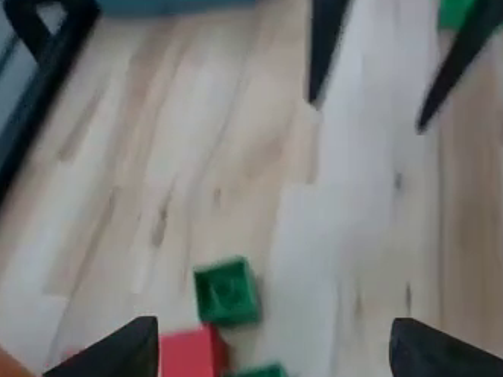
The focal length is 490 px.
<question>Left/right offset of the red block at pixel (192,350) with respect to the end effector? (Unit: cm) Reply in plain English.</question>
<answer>The left/right displacement of the red block at pixel (192,350) relative to the tool tip is 3.3 centimetres left.</answer>
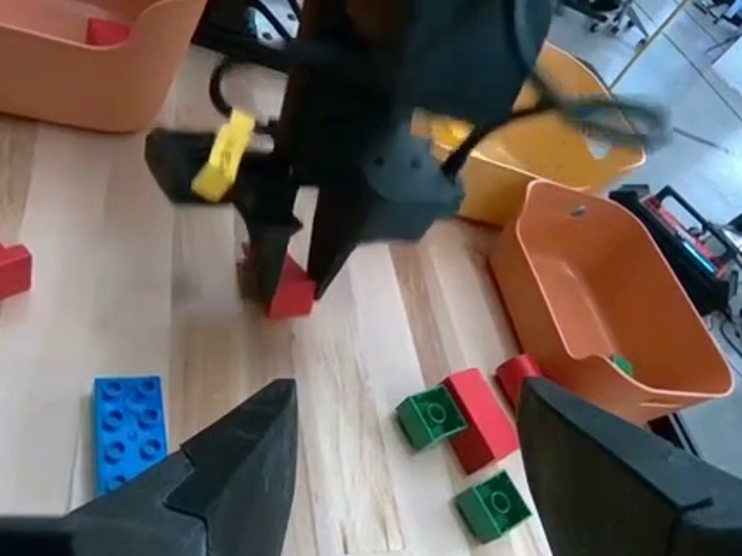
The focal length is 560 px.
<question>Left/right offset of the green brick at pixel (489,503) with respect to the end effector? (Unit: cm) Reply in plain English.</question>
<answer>The left/right displacement of the green brick at pixel (489,503) relative to the tool tip is 7.1 centimetres right.</answer>
